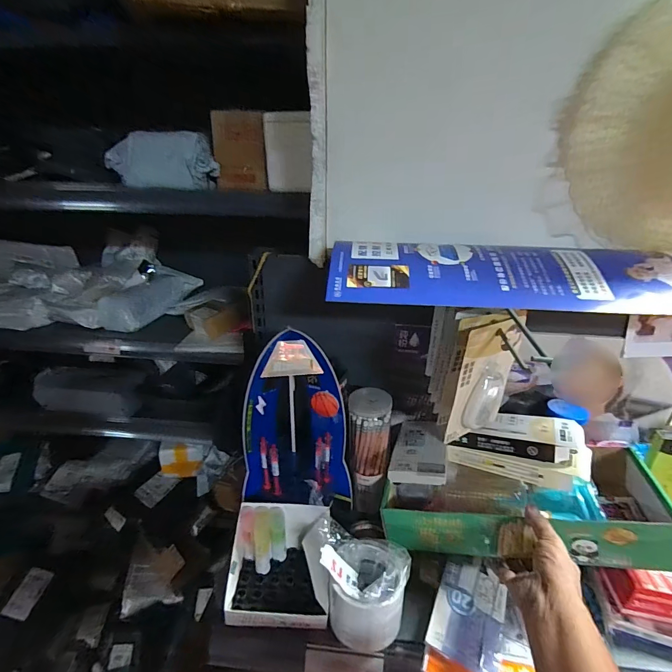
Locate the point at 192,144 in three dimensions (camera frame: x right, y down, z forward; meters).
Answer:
(-0.275, -0.368, 0.711)

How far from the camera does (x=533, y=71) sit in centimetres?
45.8

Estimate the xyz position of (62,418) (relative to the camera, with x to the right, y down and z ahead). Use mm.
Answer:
(-968, 292, 1310)

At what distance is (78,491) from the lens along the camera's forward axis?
1190mm

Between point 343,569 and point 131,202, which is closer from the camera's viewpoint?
point 343,569

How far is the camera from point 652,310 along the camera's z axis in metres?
0.411

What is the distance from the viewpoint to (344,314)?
0.630 m

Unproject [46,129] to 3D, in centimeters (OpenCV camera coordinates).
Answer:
(-60.9, -43.6, 78.1)

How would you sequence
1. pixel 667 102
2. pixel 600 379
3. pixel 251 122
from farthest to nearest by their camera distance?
pixel 251 122 > pixel 600 379 > pixel 667 102

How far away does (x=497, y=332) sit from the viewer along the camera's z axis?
0.435 m

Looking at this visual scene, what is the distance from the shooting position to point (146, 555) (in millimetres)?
1309

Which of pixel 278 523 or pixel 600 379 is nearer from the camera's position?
pixel 278 523

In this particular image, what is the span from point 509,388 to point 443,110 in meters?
0.446

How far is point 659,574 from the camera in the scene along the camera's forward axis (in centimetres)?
48.3

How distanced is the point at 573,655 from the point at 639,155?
53.3 centimetres

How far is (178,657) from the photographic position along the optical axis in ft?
3.924

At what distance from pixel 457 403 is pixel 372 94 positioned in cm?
41.7

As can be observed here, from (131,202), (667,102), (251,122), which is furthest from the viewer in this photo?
(131,202)

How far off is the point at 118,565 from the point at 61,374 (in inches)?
30.01

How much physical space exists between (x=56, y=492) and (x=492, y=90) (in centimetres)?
157.1

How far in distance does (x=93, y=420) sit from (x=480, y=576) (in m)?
1.367

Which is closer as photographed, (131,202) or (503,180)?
(503,180)

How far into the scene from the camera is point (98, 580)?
4.302 ft
